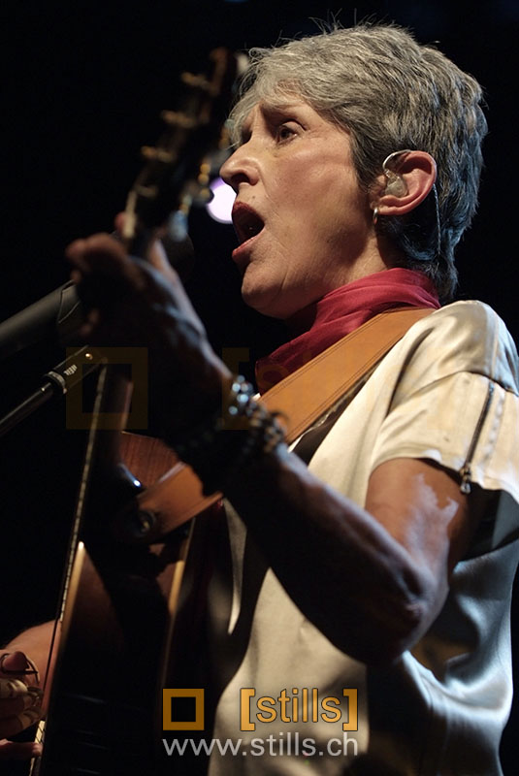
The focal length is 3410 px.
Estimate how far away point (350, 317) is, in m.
2.620
